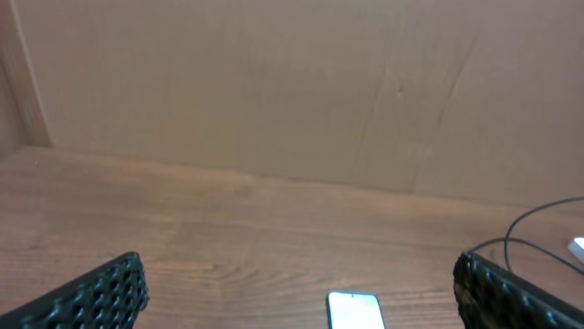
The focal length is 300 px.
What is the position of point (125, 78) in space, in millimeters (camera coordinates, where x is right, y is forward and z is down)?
(-324, 569, -168)

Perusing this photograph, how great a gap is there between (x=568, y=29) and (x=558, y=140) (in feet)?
0.757

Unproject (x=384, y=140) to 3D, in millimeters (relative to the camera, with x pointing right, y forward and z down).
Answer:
(195, 631, -53)

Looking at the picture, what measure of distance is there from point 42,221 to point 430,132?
0.729 meters

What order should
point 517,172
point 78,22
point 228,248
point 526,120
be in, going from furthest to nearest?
point 517,172 > point 526,120 > point 78,22 > point 228,248

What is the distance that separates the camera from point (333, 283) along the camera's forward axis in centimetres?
45.6

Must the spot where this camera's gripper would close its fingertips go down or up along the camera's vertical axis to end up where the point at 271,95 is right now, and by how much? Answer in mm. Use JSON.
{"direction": "up", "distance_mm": 170}

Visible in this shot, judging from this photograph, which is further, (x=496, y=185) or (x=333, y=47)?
(x=496, y=185)

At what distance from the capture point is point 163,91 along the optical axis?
58.2 cm

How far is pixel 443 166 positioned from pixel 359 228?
262 millimetres

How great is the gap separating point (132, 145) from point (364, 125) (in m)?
0.498

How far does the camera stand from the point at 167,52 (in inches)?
21.46

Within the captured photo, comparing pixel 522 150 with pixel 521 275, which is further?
pixel 522 150

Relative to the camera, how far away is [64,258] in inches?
16.86

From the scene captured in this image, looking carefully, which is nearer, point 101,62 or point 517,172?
point 101,62

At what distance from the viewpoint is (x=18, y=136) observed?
0.627 metres

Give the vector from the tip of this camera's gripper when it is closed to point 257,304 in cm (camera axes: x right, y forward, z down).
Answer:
(-4.8, 31.5, 16.0)

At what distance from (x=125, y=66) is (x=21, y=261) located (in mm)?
359

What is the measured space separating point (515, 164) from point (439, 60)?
0.315 metres

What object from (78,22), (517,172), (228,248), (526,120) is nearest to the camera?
(228,248)

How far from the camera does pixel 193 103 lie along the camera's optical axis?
1.945ft

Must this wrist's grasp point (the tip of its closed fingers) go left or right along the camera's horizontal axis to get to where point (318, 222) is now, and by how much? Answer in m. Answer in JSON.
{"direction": "right", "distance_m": 0.048}

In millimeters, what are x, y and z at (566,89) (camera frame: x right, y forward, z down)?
(533, 573, -148)

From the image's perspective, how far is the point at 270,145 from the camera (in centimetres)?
63.9

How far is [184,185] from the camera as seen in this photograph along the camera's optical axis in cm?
60.2

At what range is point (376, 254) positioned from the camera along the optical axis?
0.518m

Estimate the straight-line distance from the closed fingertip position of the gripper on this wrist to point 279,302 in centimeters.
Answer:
36.1
